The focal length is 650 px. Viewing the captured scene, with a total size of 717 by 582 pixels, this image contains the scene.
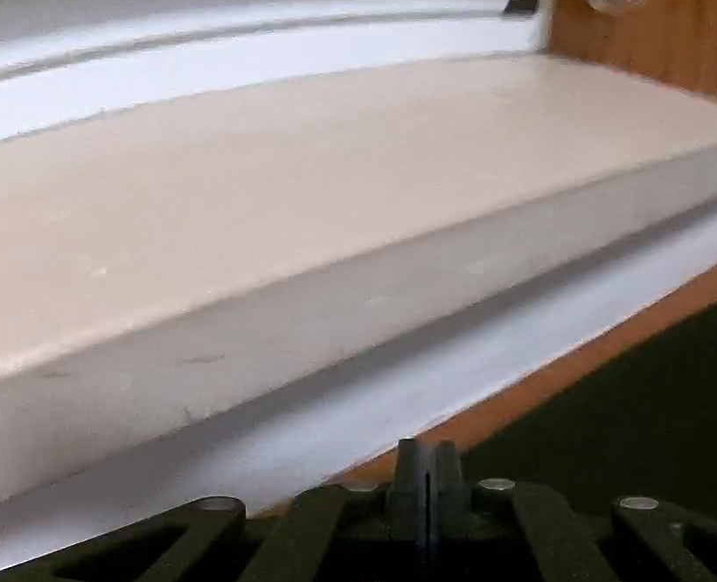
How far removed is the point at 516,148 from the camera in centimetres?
19.1

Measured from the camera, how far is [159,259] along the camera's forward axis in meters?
0.128

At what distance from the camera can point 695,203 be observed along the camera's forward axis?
0.739 ft

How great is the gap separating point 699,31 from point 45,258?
291mm

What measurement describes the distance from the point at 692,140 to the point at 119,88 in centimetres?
20.9

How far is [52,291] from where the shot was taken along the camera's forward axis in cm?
11.8

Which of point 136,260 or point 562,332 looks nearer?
point 136,260

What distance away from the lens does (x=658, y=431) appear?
0.239 meters

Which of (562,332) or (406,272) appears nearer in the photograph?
(406,272)

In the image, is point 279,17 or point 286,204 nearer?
point 286,204

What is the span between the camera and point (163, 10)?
21.2 cm

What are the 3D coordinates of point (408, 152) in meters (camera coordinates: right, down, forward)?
(0.014, -0.039, 0.184)

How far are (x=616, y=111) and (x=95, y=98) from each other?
0.197 meters

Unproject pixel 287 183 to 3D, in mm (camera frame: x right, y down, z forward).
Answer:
(-18, -27, 162)

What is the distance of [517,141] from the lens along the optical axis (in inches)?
7.80

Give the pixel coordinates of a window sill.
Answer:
[240, 243]

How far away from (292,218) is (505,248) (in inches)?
2.17

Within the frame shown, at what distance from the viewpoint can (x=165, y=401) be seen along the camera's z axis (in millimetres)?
119
